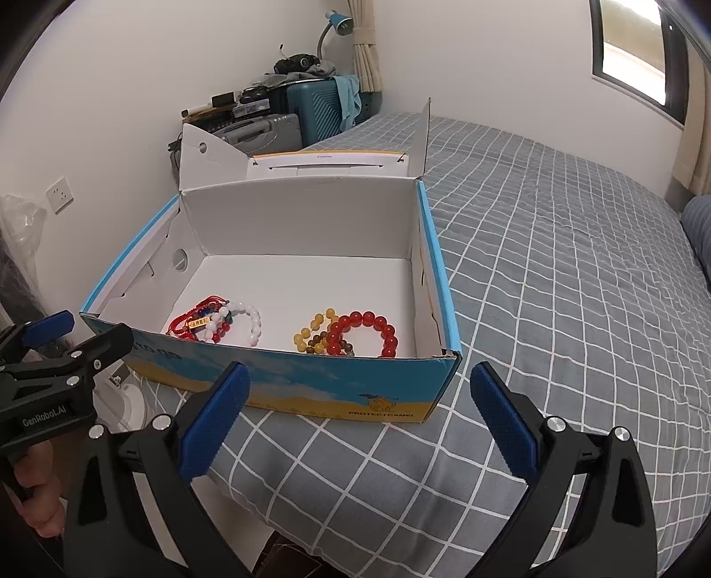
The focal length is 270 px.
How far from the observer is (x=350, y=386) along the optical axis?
17.1cm

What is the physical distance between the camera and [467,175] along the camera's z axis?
2.214 ft

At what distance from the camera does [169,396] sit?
0.24 metres

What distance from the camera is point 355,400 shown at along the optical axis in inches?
7.39

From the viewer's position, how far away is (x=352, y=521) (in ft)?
0.52

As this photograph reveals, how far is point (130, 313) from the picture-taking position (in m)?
0.24

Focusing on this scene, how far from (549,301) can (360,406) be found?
0.30 meters

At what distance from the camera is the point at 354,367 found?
152 mm

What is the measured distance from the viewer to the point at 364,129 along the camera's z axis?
1013mm

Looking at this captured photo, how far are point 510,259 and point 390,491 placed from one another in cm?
36.2

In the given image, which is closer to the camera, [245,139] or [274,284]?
[274,284]

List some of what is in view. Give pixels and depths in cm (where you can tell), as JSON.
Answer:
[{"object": "grey checked bedspread", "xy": [556, 267], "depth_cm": 37.4}, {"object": "open cardboard box", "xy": [311, 214], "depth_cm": 34.2}, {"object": "window", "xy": [636, 49]}, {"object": "white bead bracelet", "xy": [249, 320]}, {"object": "red bead bracelet", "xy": [369, 331]}, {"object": "yellow bead bracelet", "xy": [311, 331]}]

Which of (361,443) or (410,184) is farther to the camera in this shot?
(410,184)

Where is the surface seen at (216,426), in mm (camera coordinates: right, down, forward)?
(-50, 46, 75)

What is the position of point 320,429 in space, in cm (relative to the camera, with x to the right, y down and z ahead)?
(-3.8, 12.3, 21.9)

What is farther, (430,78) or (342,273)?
(430,78)

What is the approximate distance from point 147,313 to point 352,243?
29.5 centimetres

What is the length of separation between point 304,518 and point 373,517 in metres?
0.06
